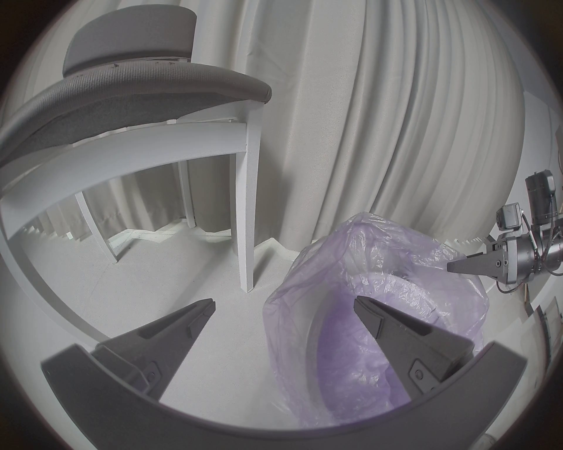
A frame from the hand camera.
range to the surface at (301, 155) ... 38 centimeters
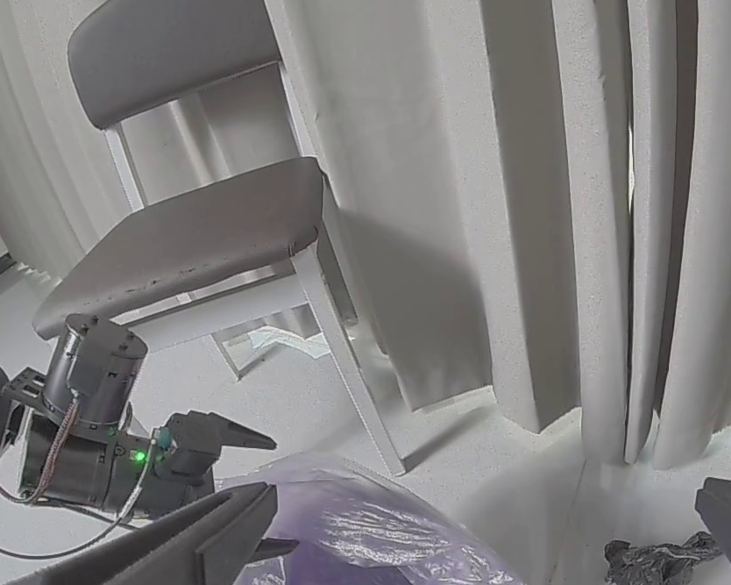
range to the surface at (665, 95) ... 29 centimeters
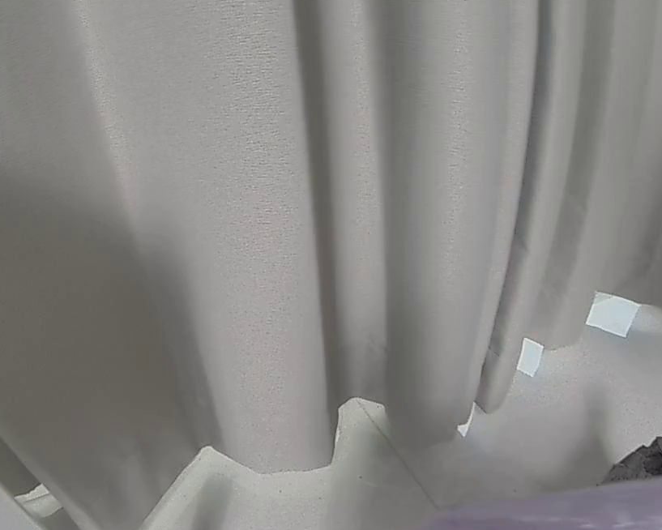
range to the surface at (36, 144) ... 22 centimeters
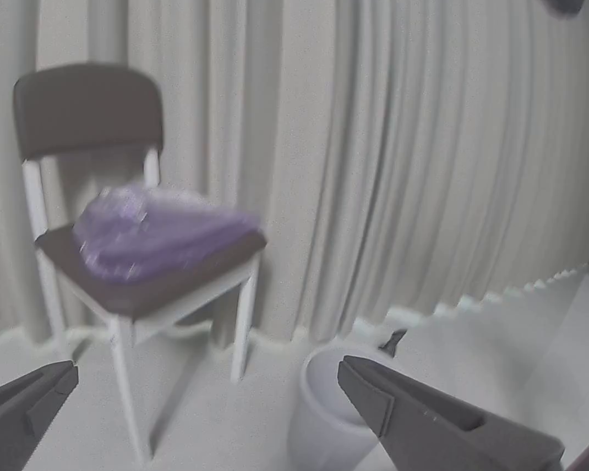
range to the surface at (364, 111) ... 73 centimeters
